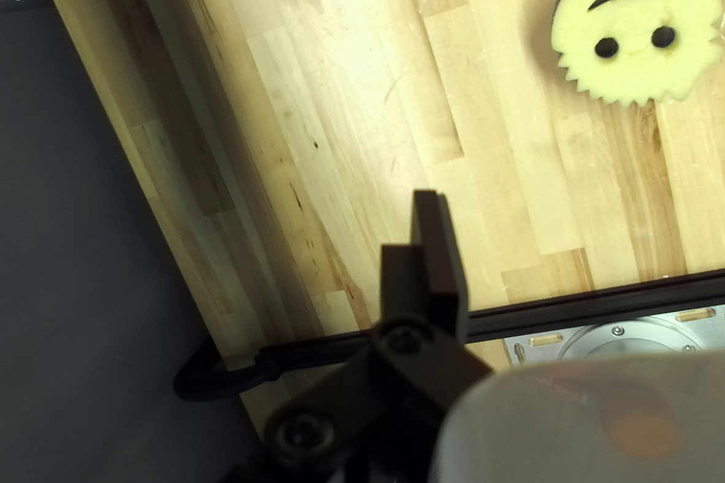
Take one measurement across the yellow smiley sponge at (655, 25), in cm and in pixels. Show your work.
Real span ≈ 9.7 cm
Edge pixels: (552, 25), (713, 25)
Span in the image = 713 - 552 = 161 px
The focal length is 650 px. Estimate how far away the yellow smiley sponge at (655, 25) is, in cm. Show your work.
Depth = focal length × real span / span in the image = 650 × 9.7 / 161 = 39.2 cm
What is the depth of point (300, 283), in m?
0.606
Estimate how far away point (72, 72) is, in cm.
58.9
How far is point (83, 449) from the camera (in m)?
0.529
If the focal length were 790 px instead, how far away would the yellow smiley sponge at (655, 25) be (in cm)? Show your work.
Depth = focal length × real span / span in the image = 790 × 9.7 / 161 = 47.6 cm
